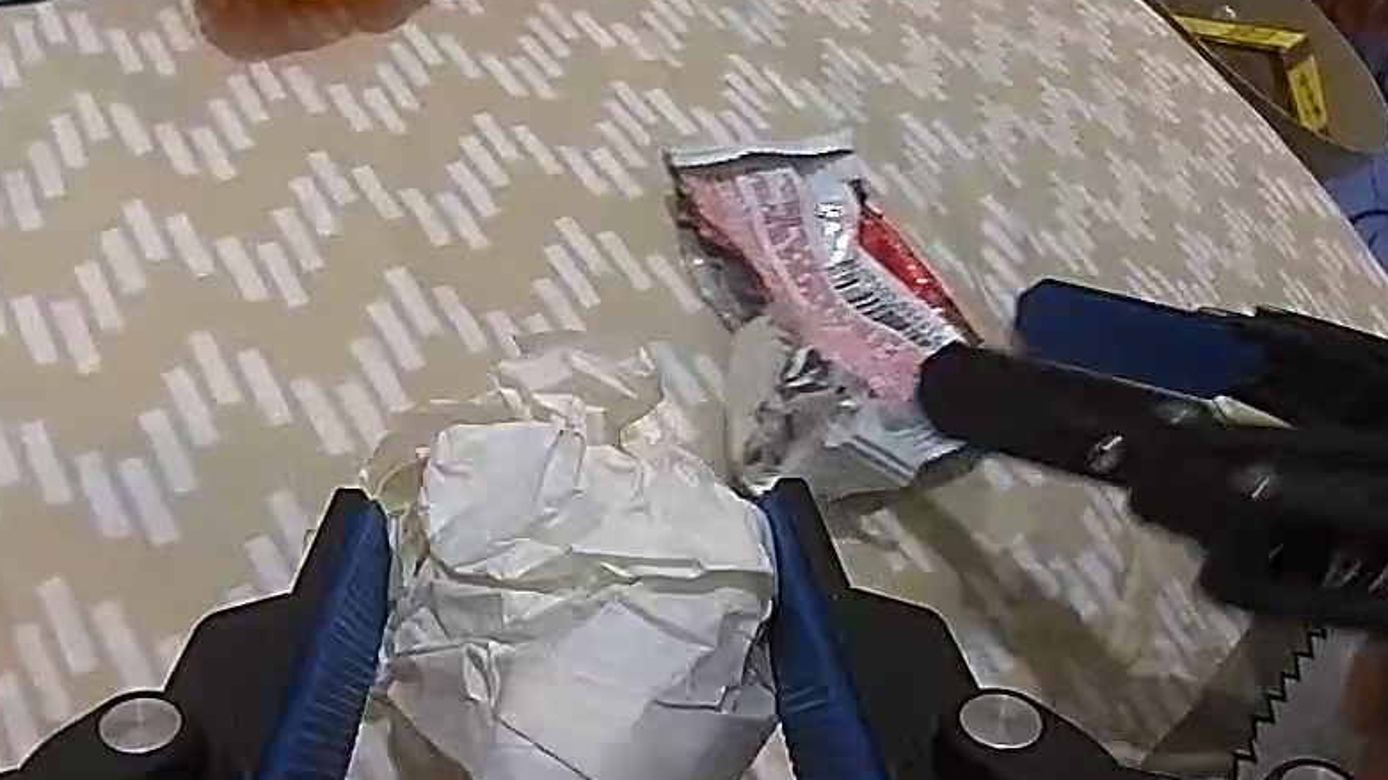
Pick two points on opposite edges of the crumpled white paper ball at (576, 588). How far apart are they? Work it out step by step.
Real size ≈ 3.7 cm
Endpoints: (401, 591), (774, 586)
Size in the image = √((774 - 401)² + (591 - 586)²) = 373 px
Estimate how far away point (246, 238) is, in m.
0.21
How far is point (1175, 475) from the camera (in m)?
0.14
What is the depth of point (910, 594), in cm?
19.9
